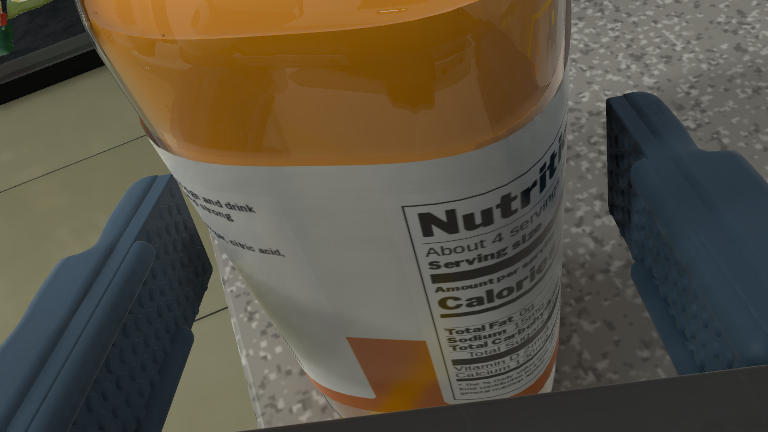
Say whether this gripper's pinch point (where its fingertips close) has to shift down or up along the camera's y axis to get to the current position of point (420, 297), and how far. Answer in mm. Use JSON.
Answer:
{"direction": "down", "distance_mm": 21}

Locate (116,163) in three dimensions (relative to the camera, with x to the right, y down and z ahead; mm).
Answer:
(-667, -131, 1682)

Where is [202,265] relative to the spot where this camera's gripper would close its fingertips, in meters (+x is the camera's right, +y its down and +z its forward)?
(-0.045, 0.018, 0.005)

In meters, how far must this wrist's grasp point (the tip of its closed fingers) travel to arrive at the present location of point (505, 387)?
0.056

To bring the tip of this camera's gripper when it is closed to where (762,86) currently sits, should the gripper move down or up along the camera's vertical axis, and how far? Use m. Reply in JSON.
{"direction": "up", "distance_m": 0.045}

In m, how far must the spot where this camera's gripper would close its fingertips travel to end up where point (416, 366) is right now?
0.041

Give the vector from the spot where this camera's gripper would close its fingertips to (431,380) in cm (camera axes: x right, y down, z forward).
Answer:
(0.9, 4.5, 0.7)

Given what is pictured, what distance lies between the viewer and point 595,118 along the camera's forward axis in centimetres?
27.2

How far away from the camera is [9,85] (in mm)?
1881

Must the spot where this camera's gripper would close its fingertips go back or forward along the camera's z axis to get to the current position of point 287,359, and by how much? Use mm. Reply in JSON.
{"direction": "forward", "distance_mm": 80}

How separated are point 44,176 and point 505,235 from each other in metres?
1.817

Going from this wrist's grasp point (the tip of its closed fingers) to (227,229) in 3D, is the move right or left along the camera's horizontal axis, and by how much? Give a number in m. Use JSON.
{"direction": "left", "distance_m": 0.031}

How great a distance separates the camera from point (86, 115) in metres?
1.820

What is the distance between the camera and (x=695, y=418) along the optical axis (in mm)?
60

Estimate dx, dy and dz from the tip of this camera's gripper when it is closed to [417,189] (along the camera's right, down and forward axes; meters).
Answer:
(0.003, 0.002, -0.051)

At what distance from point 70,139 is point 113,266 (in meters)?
1.835

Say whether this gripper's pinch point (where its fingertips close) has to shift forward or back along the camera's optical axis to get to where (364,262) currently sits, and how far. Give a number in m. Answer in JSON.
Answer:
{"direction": "back", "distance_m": 0.033}

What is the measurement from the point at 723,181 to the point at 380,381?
9.3cm

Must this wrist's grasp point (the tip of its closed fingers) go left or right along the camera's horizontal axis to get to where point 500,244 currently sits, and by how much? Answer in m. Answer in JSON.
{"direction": "right", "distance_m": 0.018}

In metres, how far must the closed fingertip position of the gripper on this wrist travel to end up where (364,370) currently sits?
0.044
